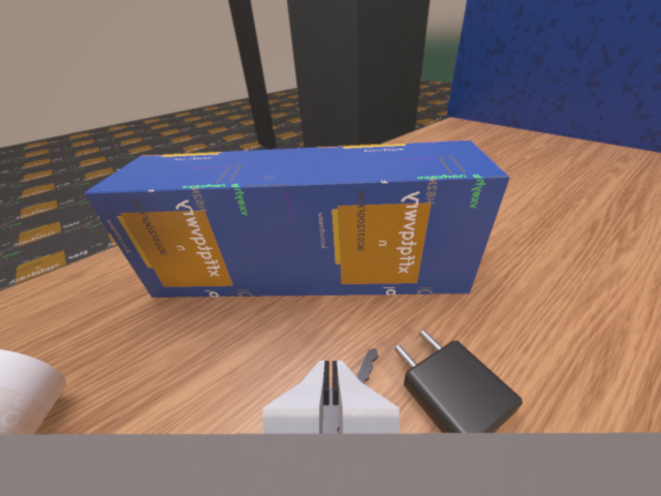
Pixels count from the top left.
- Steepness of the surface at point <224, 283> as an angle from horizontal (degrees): 90°
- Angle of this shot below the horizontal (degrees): 38°
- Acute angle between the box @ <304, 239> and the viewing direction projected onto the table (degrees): 85°
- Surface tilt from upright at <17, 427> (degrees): 0°
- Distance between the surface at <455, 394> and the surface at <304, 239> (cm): 11.4 cm
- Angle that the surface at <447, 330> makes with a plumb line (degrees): 90°
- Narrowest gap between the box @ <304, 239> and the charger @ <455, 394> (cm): 3.5 cm
